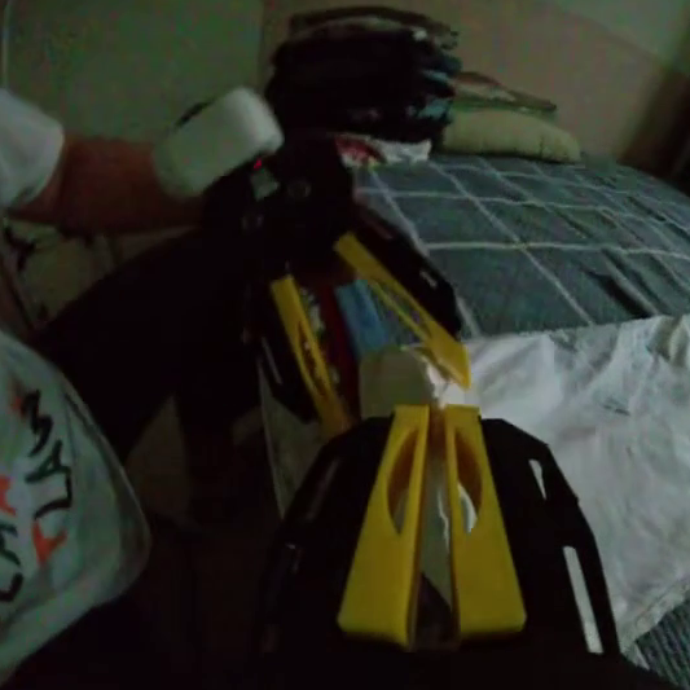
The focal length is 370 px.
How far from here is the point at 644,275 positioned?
492mm

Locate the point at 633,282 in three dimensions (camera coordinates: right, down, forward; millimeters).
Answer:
(452, -124, 469)

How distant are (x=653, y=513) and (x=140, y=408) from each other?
592 mm

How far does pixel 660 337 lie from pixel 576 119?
1.48m

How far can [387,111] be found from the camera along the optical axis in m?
0.71

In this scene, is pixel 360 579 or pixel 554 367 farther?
pixel 554 367

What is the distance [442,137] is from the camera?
2.871ft

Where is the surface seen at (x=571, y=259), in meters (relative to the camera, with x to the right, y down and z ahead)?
(0.346, -0.151, 0.503)

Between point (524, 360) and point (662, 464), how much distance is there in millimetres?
170

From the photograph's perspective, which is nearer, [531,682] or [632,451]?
[531,682]

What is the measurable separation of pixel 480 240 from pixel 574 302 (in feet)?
0.57

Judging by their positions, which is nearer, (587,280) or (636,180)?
(587,280)

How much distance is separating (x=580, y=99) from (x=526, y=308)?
1.54m

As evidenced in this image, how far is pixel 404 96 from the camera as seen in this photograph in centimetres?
68.3

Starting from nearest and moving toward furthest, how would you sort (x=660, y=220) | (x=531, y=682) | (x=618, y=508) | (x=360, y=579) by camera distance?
(x=531, y=682) < (x=360, y=579) < (x=618, y=508) < (x=660, y=220)

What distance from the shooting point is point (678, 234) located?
689mm

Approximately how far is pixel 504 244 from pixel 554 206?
0.29 metres

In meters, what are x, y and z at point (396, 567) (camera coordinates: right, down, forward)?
(0.008, 0.042, 0.062)

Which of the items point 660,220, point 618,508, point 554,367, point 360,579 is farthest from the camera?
point 660,220

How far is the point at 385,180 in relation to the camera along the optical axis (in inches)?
27.52

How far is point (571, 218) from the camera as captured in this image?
0.64 m

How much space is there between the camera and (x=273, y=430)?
13.28 inches

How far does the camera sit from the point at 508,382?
0.31 m
